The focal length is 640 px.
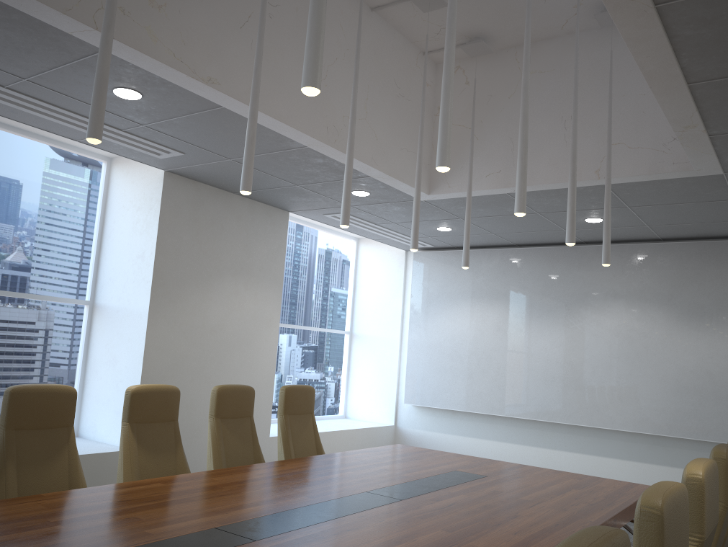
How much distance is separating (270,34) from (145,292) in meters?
3.10

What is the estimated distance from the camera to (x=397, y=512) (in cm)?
343

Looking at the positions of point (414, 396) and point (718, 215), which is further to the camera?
point (414, 396)

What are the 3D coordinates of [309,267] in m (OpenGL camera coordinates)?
(-0.89, 0.09, -10.33)

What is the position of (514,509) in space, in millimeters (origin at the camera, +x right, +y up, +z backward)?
(877, -1373, -3721)

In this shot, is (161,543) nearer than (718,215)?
Yes

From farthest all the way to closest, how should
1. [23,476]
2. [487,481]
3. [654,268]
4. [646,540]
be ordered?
[654,268] > [487,481] > [23,476] > [646,540]

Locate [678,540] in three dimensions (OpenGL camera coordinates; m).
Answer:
(0.92, -0.78, -1.86)

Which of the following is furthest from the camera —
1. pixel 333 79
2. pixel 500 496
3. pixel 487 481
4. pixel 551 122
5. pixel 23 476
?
pixel 551 122

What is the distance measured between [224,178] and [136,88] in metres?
2.36

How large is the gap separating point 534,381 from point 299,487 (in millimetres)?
5886

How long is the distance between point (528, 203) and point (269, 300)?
11.1 feet

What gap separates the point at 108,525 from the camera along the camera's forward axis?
2833 millimetres

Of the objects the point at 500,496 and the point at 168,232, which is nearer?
the point at 500,496

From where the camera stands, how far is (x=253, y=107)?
3872 mm

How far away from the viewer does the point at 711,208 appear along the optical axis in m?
6.73

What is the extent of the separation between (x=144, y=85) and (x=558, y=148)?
384 centimetres

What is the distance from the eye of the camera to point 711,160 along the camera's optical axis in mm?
5207

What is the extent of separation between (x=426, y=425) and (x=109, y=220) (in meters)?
5.72

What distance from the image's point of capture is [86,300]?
280 inches

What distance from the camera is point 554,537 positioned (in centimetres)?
317

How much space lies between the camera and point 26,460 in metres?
3.70

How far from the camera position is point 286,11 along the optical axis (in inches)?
201
